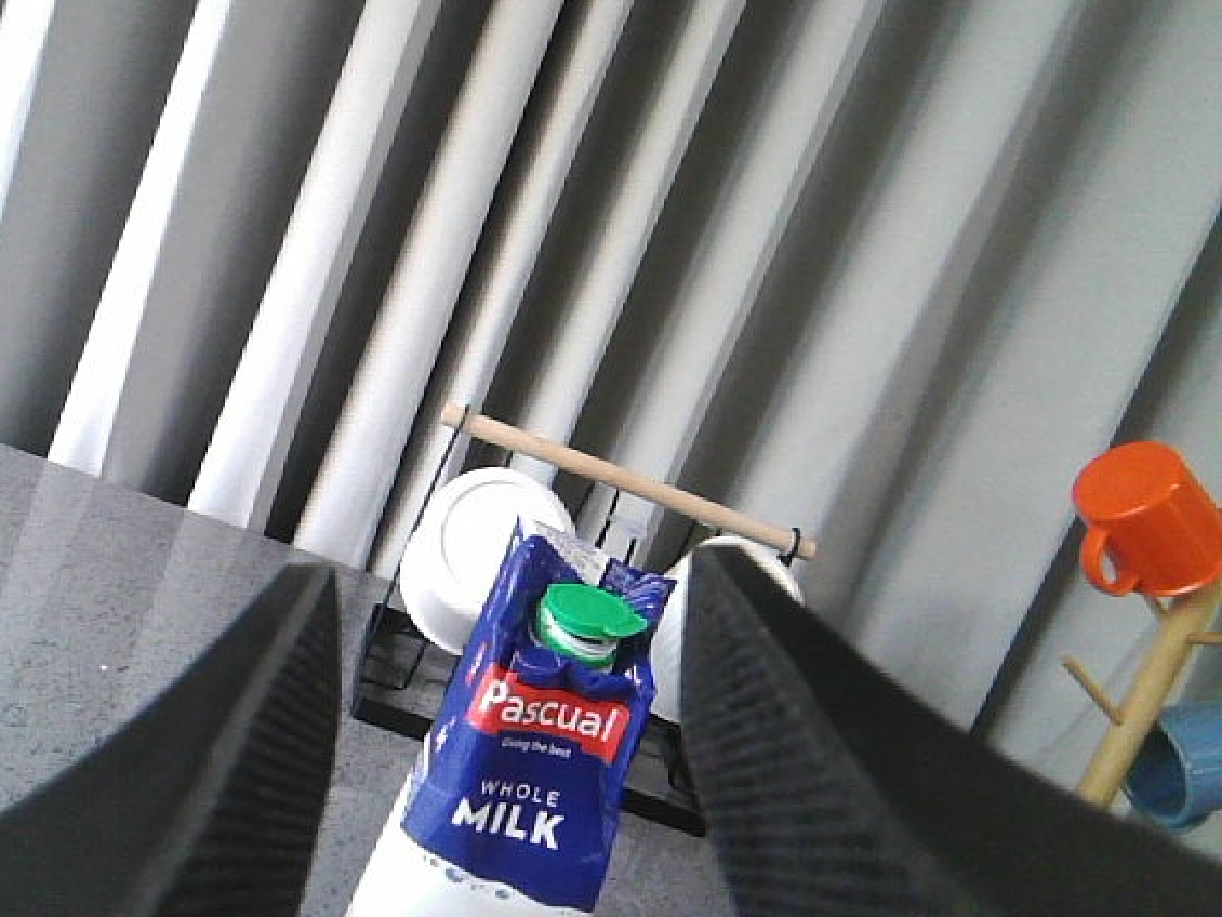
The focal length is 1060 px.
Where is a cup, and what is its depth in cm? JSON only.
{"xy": [1151, 520], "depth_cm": 65.1}
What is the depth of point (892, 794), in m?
0.069
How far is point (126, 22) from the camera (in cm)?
76.6
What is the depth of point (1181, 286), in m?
0.737
